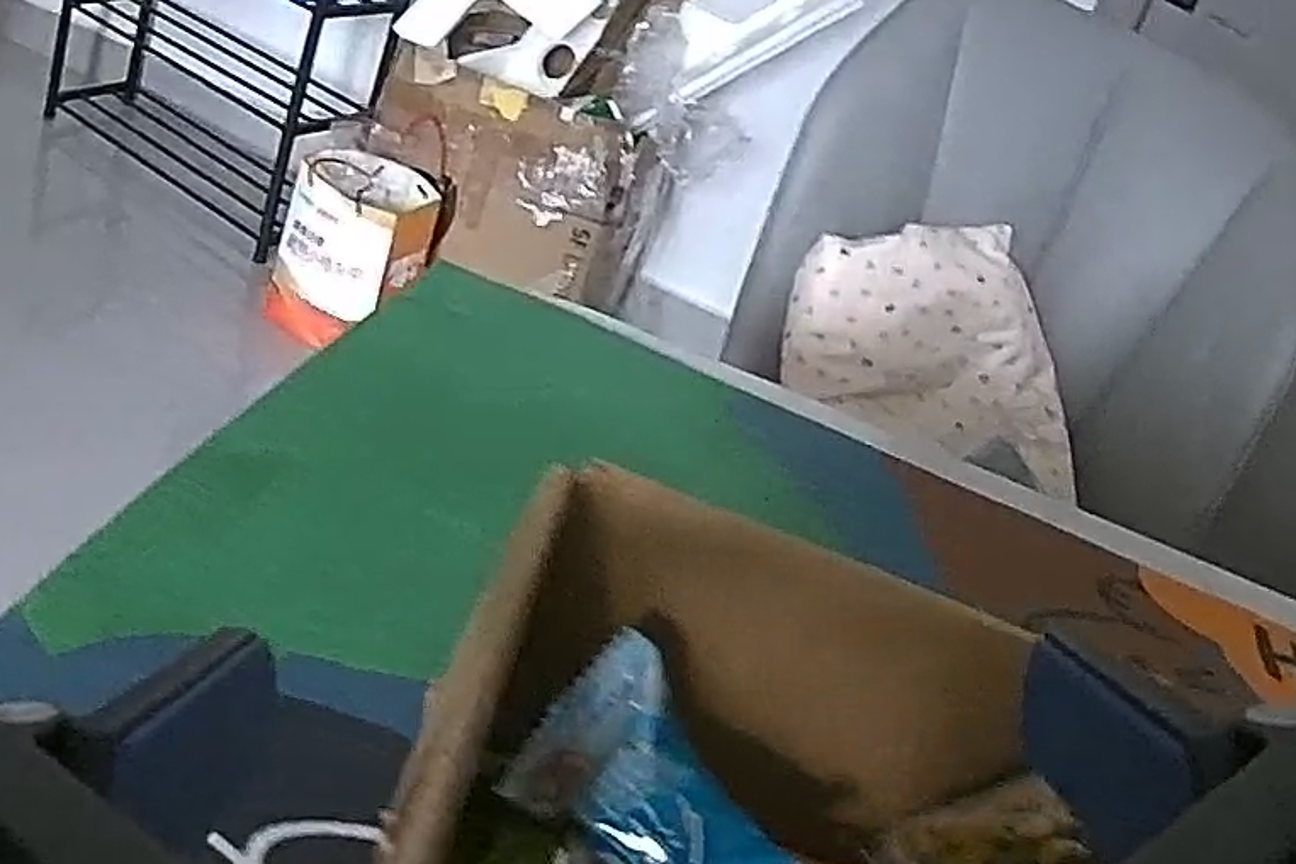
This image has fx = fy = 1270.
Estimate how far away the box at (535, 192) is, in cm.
188.8
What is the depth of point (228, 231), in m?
2.019
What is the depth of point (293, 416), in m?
0.421
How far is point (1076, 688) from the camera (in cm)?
12.8
